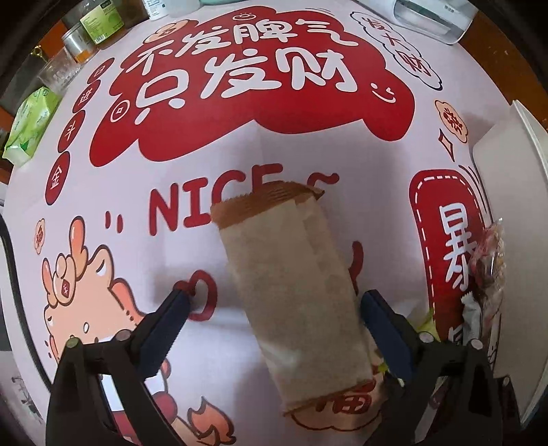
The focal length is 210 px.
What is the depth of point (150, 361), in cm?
6.2
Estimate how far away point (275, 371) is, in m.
0.097
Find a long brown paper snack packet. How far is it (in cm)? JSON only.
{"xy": [291, 284], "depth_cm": 10.1}
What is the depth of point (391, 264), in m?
0.118
